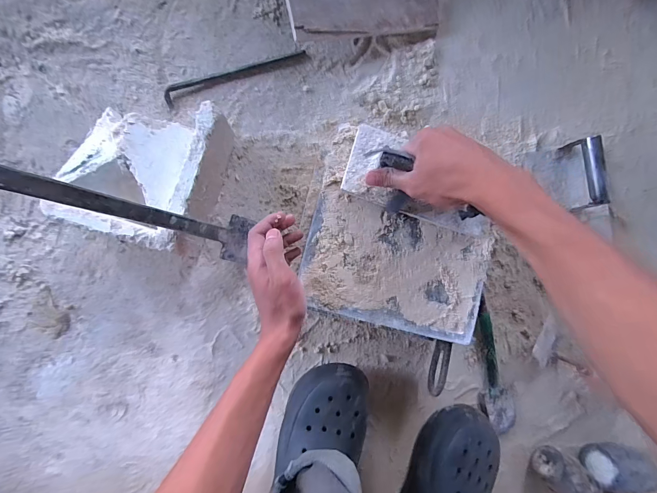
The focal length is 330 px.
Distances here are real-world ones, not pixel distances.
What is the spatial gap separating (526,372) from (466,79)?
1.667 ft

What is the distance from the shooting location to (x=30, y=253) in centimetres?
48.4

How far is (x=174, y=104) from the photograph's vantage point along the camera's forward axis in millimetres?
504

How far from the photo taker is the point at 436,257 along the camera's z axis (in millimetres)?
404

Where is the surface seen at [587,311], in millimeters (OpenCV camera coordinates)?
(191, 48, 241)

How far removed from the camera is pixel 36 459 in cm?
46.3

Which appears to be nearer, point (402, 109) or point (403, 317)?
point (403, 317)

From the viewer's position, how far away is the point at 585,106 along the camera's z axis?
57.4cm

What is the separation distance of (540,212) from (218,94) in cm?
47.3

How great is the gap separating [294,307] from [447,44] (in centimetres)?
51.5

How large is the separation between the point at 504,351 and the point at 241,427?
1.469ft

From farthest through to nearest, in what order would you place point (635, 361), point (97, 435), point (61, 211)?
point (97, 435) → point (61, 211) → point (635, 361)

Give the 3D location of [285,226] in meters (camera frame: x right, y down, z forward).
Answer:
(-0.053, -0.025, 0.405)

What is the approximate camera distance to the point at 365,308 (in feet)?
1.294

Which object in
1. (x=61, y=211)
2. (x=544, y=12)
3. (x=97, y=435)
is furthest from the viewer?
(x=544, y=12)

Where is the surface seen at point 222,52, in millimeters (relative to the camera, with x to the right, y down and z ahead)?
(-167, -308, 515)

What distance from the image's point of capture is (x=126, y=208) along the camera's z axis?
349mm

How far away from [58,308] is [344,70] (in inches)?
22.58

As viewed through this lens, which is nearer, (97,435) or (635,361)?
(635,361)

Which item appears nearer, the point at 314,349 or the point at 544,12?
the point at 314,349

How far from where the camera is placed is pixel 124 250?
487 millimetres

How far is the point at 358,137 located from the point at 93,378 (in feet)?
1.660

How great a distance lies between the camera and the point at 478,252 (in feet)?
1.340
